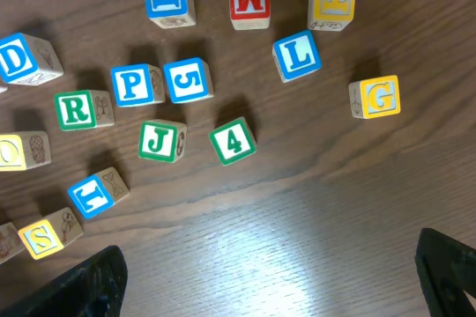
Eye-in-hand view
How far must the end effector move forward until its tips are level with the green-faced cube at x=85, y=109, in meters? Ignoring sideways offset, the green-faced cube at x=85, y=109 is ahead of the fingertips along the tool axis by 0.148 m.
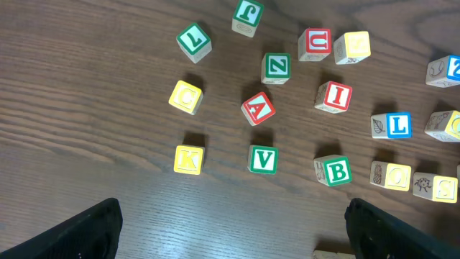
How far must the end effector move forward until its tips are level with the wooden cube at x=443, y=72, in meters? Ignoring sideways offset, the wooden cube at x=443, y=72 is ahead of the fingertips along the tool axis by 0.218 m.
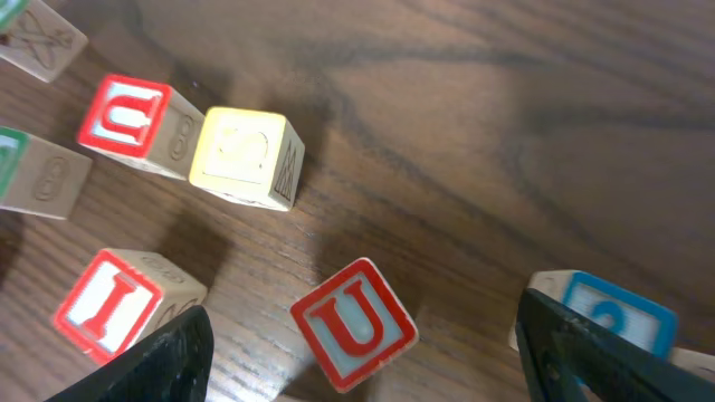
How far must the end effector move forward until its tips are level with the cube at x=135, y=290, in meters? Ignoring sideways offset, the cube at x=135, y=290 is ahead of the fingertips along the tool axis by 0.024 m.
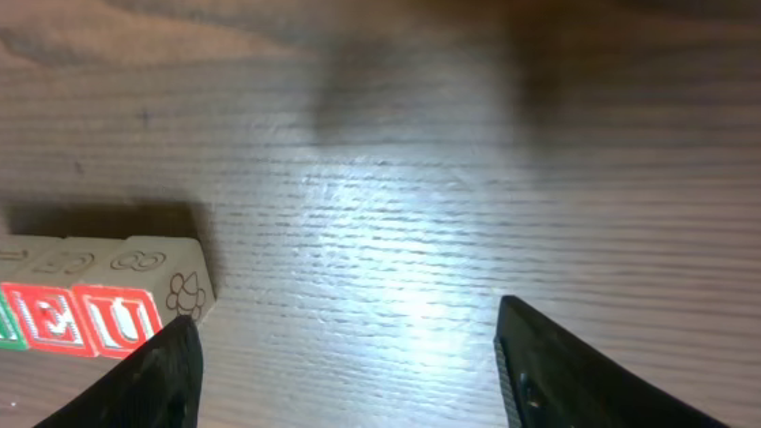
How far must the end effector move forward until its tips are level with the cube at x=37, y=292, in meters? Ignoring sideways offset, the cube at x=37, y=292 is ahead of the fingertips along the tool axis by 0.044 m.
